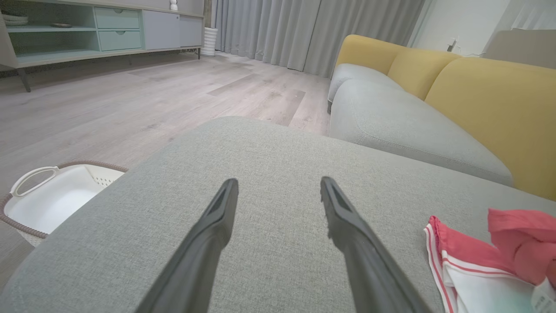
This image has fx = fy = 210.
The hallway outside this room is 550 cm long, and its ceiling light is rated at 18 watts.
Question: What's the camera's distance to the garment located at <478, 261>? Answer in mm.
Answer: The garment located at <478, 261> appears at a camera distance of 224 millimeters.

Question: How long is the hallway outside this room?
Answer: 550 cm

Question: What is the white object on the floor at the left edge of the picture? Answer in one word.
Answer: Basket

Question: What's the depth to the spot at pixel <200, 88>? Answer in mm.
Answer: The distance from the camera to the spot at pixel <200, 88> comes out to 1818 millimeters.

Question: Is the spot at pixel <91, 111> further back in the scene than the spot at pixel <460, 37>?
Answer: No.

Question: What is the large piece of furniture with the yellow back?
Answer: a sofa

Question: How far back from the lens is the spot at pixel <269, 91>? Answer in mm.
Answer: The spot at pixel <269, 91> has a depth from the camera of 2160 millimeters.

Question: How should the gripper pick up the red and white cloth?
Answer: Pinch a loose fold gently and lift it slowly so the cloth doesn't snag.

